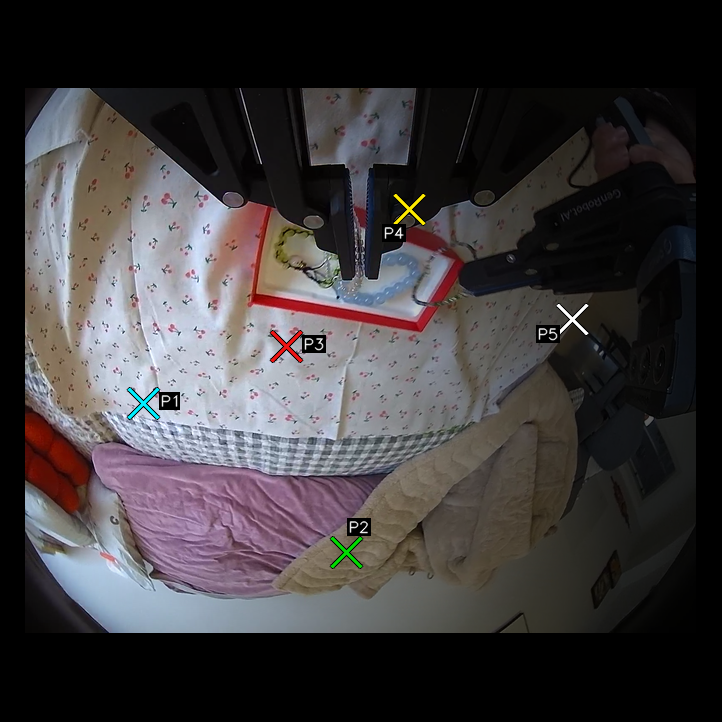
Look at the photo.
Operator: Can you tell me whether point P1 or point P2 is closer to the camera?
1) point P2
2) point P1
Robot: 2
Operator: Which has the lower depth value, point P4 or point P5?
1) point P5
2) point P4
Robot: 2
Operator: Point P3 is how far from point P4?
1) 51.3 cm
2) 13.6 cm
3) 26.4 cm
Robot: 3
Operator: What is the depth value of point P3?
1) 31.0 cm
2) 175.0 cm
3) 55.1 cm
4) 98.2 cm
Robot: 1
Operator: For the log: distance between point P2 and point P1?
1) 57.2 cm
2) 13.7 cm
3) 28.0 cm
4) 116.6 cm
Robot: 1
